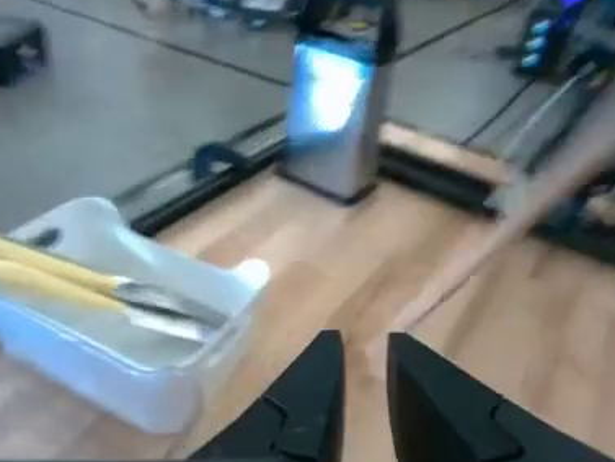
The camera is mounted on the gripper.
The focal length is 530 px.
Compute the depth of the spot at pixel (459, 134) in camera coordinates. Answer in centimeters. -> 304.3 cm
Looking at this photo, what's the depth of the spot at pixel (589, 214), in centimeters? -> 66.4 cm
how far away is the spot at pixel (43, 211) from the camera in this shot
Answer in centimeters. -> 204.7 cm
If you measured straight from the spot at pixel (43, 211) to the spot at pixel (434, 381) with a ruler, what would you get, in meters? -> 2.224 m
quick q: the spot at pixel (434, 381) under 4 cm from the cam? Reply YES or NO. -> NO
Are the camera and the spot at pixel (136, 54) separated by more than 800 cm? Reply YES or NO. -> NO
